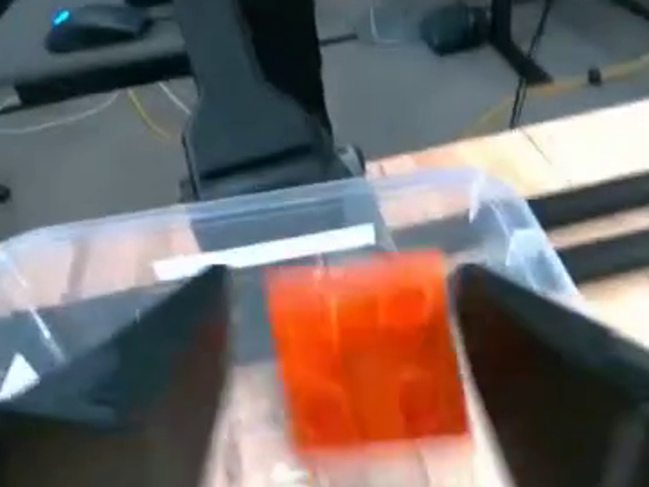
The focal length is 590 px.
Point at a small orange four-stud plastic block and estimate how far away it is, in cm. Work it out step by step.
Location: (362, 331)
Edge pixels: (355, 264), (377, 442)
Apparent size = sqrt((377 - 355)**2 + (442 - 264)**2) = 179 px
Actual size ~ 3.0 cm
Distance = focal length * actual size / apparent size = 590 * 3.0 / 179 = 9.9 cm
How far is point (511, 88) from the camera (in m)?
2.146
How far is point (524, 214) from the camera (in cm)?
24.3
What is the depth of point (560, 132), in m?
0.522
